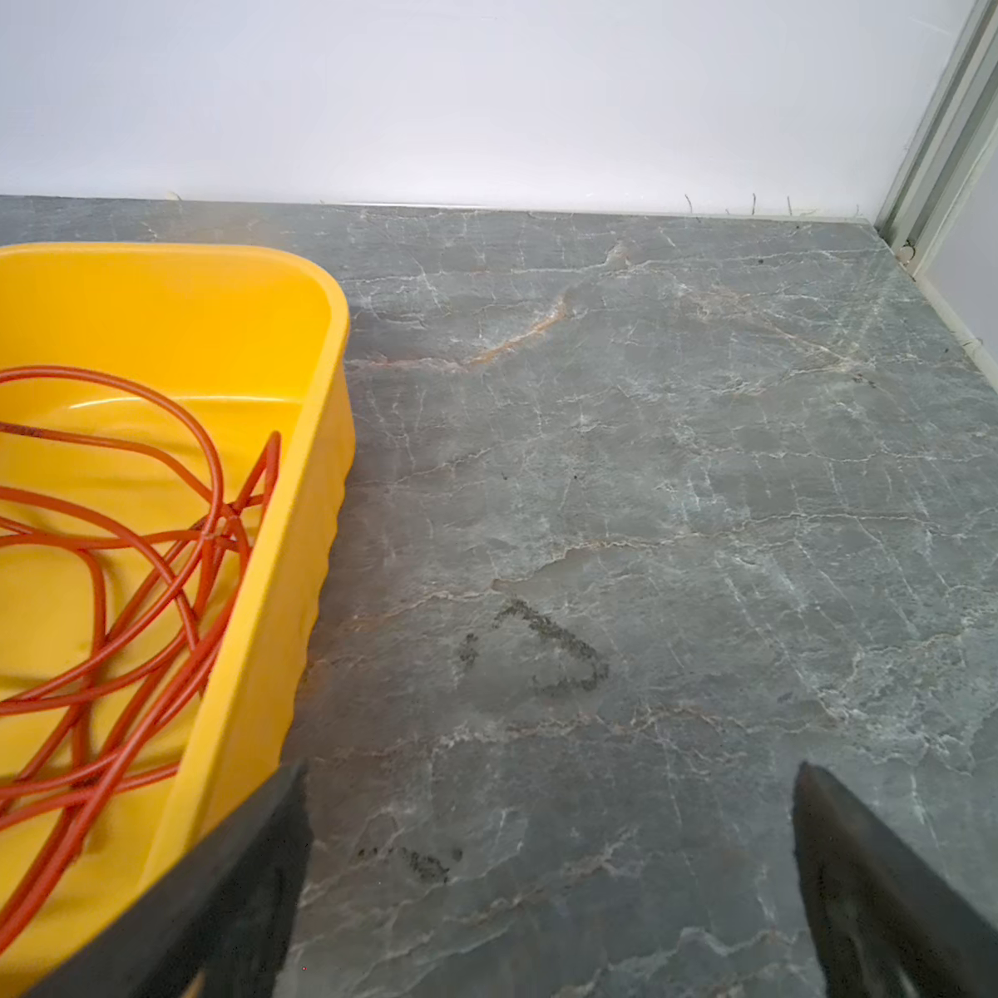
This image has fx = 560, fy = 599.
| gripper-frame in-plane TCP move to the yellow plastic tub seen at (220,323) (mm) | 128 to the left, 39 up |
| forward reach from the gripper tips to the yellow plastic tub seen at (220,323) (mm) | 165 |
